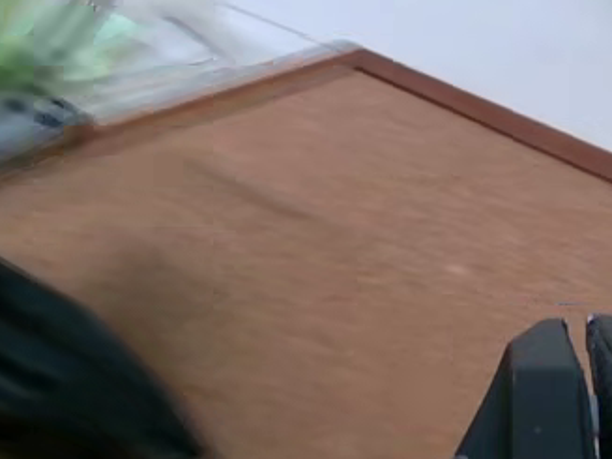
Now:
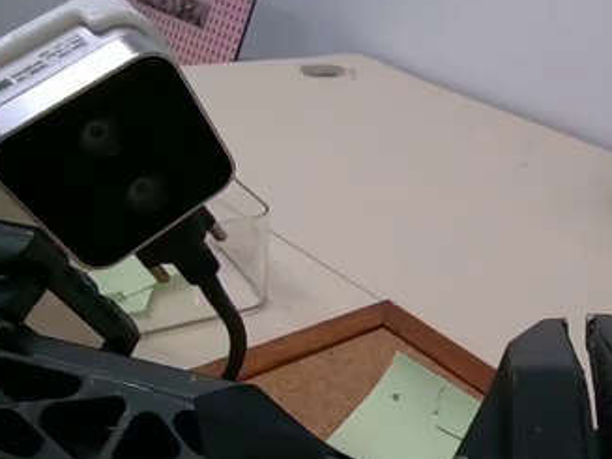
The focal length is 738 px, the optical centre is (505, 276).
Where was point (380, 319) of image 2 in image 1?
[356, 64]
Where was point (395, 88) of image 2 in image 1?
out of view
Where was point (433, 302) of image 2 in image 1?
[410, 56]
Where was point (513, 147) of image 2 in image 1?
out of view
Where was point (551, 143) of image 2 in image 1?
out of view
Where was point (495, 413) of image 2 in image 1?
on the gripper
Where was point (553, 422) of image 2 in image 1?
on the gripper
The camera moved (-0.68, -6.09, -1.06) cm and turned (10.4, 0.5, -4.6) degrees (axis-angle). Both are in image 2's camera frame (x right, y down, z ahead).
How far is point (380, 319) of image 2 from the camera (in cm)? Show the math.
In image 1: (356, 64)
Lens distortion: small
With the camera's turn undone = (356, 64) rotated by (-10.4, -0.5, 4.6) degrees = (366, 192)
Disparity in y = 192 - 319 = -127 px
Pixels from centre = 192 - 276 = -84 px
Depth = (focal length × move down - pixels from centre × move ahead) / disparity = (738 × (-6.09) - (-84) × (-1.06)) / (-127) = (-4494.42 - 89.04) / (-127) = -4583.46 / (-127) = 36.1 cm
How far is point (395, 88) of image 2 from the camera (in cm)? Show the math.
In image 1: out of view, so can't triangulate
Depth by eye ≈ 77.6 cm
